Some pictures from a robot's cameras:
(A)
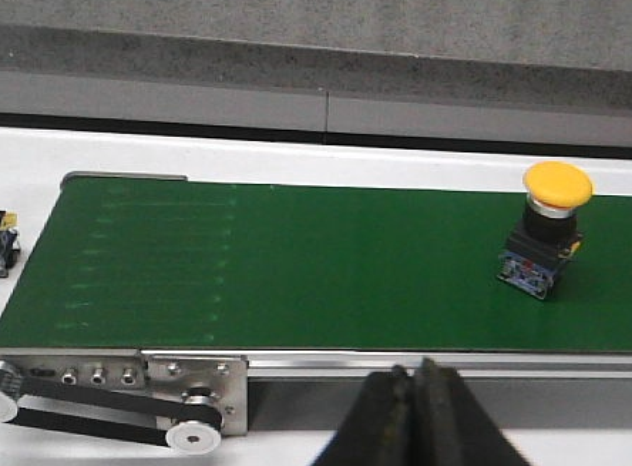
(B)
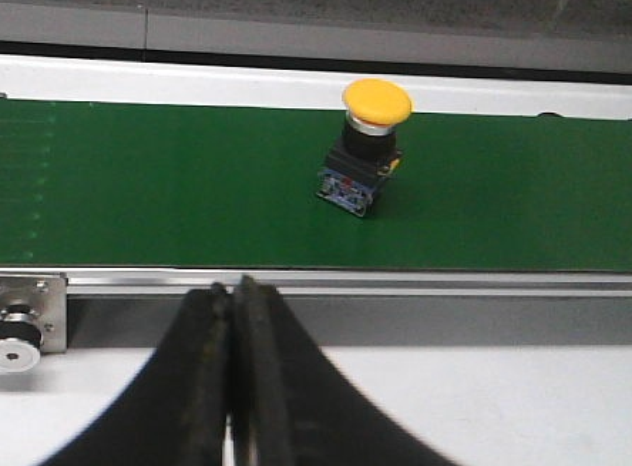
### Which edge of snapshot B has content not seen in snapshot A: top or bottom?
Bottom.

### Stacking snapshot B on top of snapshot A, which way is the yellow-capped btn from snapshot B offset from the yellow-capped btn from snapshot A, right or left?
Left.

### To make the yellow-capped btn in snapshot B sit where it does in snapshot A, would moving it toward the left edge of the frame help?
No.

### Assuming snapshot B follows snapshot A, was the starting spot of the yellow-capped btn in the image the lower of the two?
Yes.

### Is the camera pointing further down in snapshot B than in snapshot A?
Yes.

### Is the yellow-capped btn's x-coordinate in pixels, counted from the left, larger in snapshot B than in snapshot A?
No.

